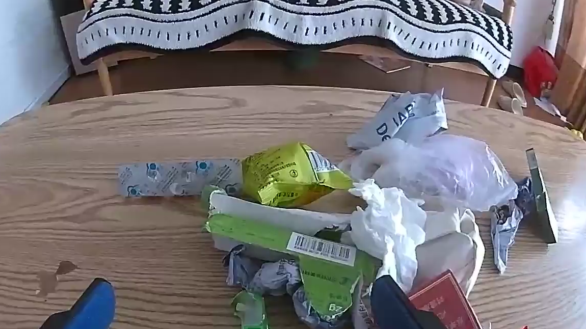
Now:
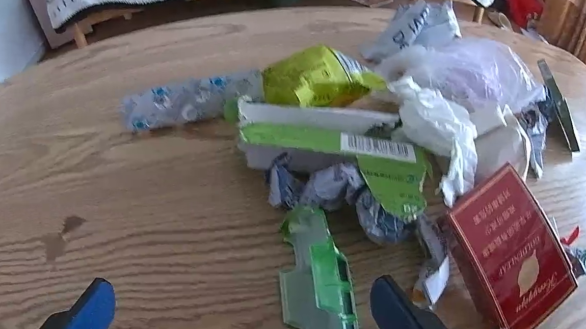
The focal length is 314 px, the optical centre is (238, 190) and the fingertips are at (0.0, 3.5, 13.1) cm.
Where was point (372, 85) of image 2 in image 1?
[338, 184]
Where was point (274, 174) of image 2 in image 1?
[231, 260]
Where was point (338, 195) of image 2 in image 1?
[280, 286]
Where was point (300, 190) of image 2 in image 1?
[252, 275]
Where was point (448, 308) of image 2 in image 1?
out of view
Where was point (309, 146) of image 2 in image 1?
[259, 243]
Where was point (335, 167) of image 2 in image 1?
[280, 263]
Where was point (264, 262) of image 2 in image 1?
out of view
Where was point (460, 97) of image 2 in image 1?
[431, 194]
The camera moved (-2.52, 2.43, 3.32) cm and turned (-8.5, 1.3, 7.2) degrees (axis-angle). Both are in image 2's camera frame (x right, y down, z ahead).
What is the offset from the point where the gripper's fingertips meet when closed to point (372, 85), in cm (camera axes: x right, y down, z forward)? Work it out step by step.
Match in image 1: (338, 184)
Lens distortion: too large to triangulate
Depth by eye ≈ 18.5 cm
Right of the camera ≈ 8.8 cm
Down from the camera ≈ -6.9 cm
Offset = (right, down, depth) - fingertips = (8.8, -6.9, 18.5) - (0.0, 3.5, 13.1) = (8.8, -10.4, 5.4) cm
Between the fingers? no
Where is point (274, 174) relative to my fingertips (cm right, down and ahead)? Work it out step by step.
Match in image 1: (231, 260)
Lens distortion: small
Corrected for the turn = (231, 260) rotated by (8.5, -1.3, -7.2) degrees = (230, 213)
Disparity in x = 230 - 274 = -44 px
Pixels from centre = 230 - 238 = -8 px
Depth = (focal length * move right - pixels from centre * move ahead) / disparity = (314 * (-2.52) - (-8) * 3.32) / (-44) = (-791.28 - (-26.56)) / (-44) = -764.72 / (-44) = 17.4 cm
Right of the camera = (x - centre x) * depth / focal length = (274 - 238) * 17.4 / 314 = 2.0 cm
Down from the camera = (y - centre y) * depth / focal length = (174 - 190) * 17.4 / 314 = -0.9 cm
Offset = (right, down, depth) - fingertips = (2.0, -0.9, 17.4) - (0.0, 3.5, 13.1) = (2.0, -4.4, 4.3) cm
Between the fingers? no
